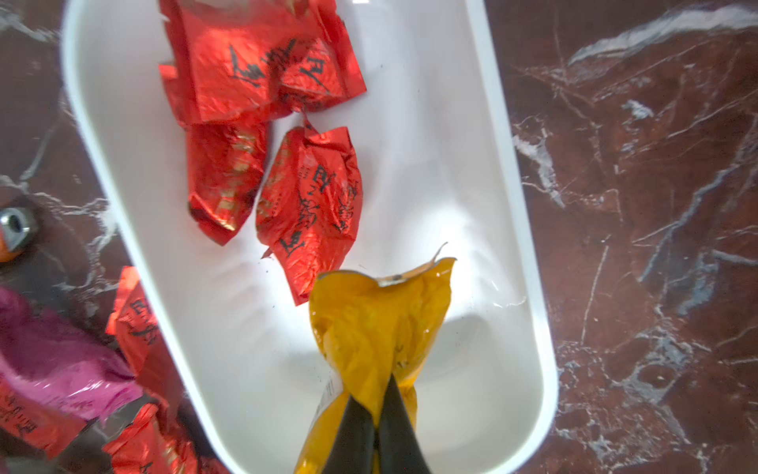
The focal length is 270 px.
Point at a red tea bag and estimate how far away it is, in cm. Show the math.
Location: (312, 198)
Edge pixels: (293, 297), (322, 133)
Span in pixels = √((322 − 293)² + (297 − 133)²) = 167 px
Physical span ≈ 8.1 cm
Distance from the camera = focal length × physical span / span in pixels = 270 × 8.1 / 167 = 13.1 cm
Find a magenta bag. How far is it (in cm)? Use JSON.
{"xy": [64, 371], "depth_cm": 17.8}
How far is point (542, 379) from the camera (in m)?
0.109
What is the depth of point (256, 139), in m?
0.151
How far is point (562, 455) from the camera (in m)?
0.185
